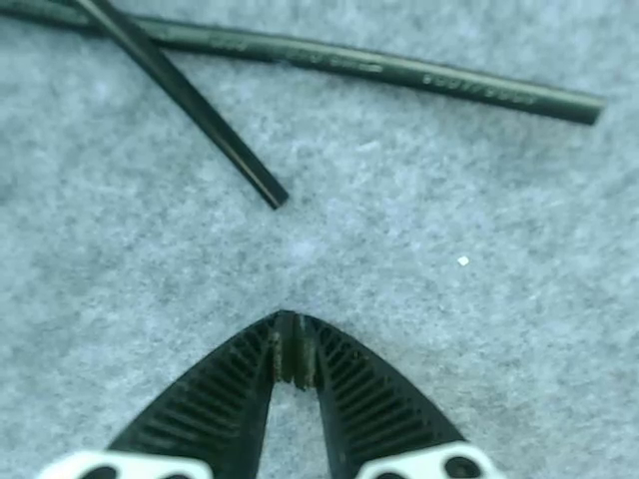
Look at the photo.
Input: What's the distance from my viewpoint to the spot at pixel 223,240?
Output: approximately 10.6cm
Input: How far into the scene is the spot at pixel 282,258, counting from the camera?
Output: approximately 10.7cm
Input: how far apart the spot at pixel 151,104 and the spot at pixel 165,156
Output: approximately 1.1cm
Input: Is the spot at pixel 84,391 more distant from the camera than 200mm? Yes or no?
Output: no
